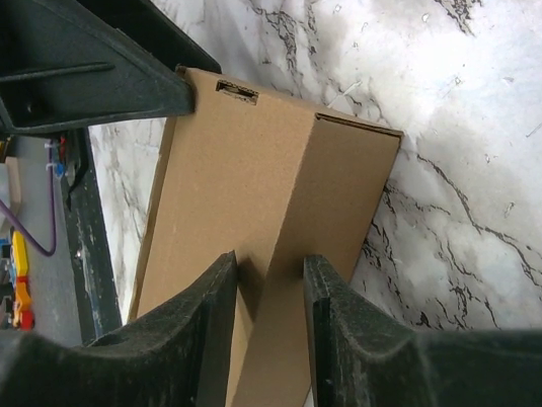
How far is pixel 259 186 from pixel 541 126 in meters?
0.092

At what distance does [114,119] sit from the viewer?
0.183 meters

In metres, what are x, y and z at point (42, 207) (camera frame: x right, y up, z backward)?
(-0.374, -0.006, -0.665)

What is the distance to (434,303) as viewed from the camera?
14.4cm

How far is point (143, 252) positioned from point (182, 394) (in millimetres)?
159

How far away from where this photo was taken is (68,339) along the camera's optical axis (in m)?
0.533

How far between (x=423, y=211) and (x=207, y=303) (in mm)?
92

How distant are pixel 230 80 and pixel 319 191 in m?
0.064

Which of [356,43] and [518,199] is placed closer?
[518,199]

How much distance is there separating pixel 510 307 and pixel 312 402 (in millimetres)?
108

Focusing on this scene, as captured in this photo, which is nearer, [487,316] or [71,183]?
[487,316]

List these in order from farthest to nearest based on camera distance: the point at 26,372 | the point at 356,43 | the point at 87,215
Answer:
the point at 87,215 > the point at 356,43 > the point at 26,372

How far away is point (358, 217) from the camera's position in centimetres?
15.7

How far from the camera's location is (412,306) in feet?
0.497

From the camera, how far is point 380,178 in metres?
0.157

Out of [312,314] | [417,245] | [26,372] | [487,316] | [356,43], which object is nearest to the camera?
[26,372]

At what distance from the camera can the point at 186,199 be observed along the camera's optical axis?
18.2 centimetres

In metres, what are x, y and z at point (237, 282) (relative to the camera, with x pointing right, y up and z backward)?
(-0.012, -0.028, -0.142)

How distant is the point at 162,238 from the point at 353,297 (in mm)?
126

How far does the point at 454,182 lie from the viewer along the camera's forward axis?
0.140 m

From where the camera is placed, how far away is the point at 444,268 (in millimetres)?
142

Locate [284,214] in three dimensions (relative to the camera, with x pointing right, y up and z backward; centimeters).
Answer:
(0.4, -0.4, -13.1)
